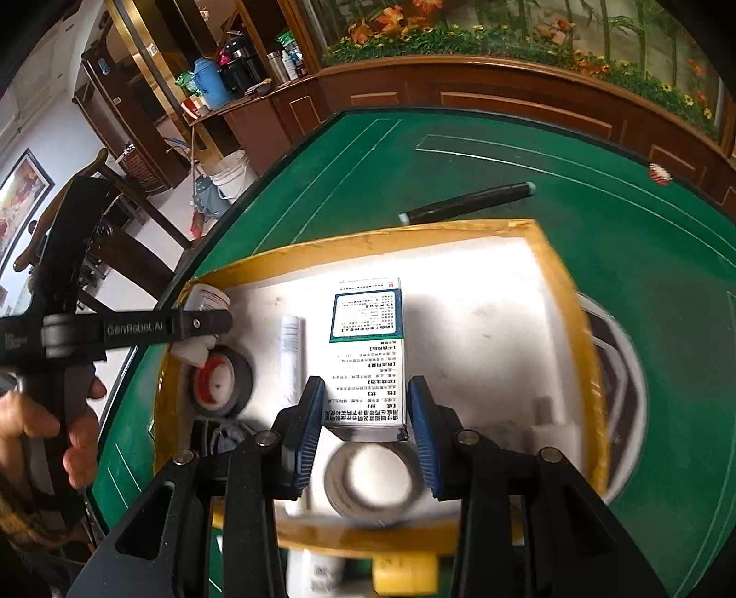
If you measured from the camera, would the surface at (517, 333) or the surface at (352, 216) be closer? The surface at (517, 333).
How far away from the viewer does the surface at (214, 417) sit? Roughly 17.5 cm.
how much behind the surface at (481, 180) is the surface at (355, 160) Roughly 7.7 cm.
What depth does the camera see the surface at (299, 321) at? Roughly 21.0 cm.
i need the depth for the surface at (541, 336) Roughly 15.3 cm.
